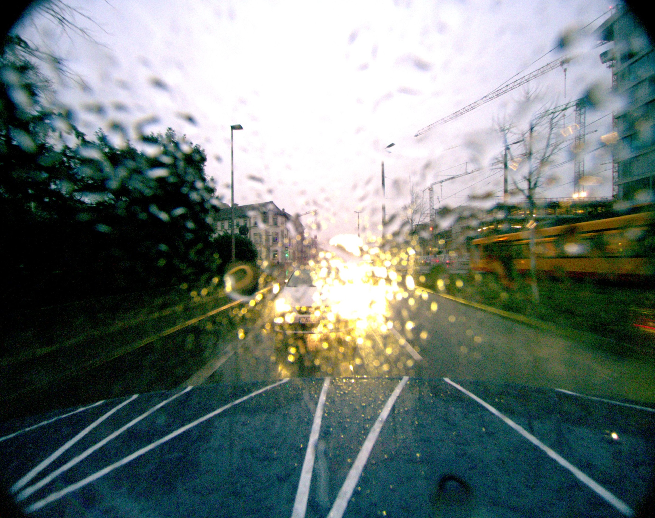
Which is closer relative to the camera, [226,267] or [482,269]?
[226,267]

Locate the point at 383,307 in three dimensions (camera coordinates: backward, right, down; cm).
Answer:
(-777, 186, 156)

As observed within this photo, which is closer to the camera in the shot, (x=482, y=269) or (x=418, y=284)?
(x=418, y=284)

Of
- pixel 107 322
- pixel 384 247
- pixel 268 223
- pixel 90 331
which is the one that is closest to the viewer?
pixel 90 331

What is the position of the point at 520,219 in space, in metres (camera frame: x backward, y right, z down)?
(-64.05, 53.30, -11.65)

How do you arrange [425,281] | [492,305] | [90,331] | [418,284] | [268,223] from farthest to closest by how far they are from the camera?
[268,223], [425,281], [418,284], [492,305], [90,331]

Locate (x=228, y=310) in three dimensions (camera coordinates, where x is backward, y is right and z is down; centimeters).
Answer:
(-832, -363, 175)

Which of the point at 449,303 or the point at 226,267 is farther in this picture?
the point at 226,267

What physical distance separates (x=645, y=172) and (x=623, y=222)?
35.4 meters

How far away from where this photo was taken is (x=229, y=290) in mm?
10586

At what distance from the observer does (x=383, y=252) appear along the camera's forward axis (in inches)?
892

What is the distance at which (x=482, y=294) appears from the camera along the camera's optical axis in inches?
360

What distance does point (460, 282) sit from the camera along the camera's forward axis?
14.1m

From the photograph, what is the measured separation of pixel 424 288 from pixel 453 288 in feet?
5.30

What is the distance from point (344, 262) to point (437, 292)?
28.8 metres

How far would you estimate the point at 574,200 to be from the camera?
6076cm

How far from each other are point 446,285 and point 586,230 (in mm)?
6636

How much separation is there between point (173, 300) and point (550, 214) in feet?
329

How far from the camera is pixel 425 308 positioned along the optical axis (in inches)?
293

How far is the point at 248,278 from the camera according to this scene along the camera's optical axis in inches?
515

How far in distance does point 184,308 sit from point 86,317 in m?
2.97

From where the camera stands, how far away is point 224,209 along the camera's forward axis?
64151mm

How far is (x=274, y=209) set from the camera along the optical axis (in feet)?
174
